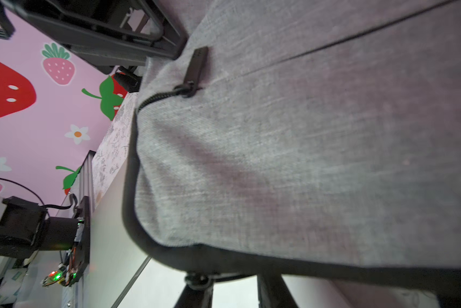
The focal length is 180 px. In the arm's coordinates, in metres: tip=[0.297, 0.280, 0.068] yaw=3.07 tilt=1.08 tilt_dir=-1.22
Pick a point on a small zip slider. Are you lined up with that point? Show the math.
Small zip slider: pixel (199, 281)
Spot straight below the gripper: (234, 262)
Error right in the image ≈ 0.005 m, after correcting for the viewing angle (in raw pixels, the point is left of the landing spot)
Error up in the image ≈ -0.005 m
Image right, in the arm's axes = (cos(yaw), sin(yaw)) = (cos(3.07), sin(3.07)) = (-0.997, 0.072)
Image up, in the arm's axes = (-sin(yaw), cos(yaw)) = (-0.072, -0.997)
Move = error right · image right + error up · image up = 0.005 · (-0.997, 0.072) + (-0.005) · (-0.072, -0.997) = (-0.005, 0.005) m
Target = tip + move = (0.297, 0.280) + (-0.005, 0.005) = (0.292, 0.285) m
Distance to move = √((-0.005)² + 0.005²) = 0.007 m
Lined up (within 0.02 m)? 0.007 < 0.02, so yes
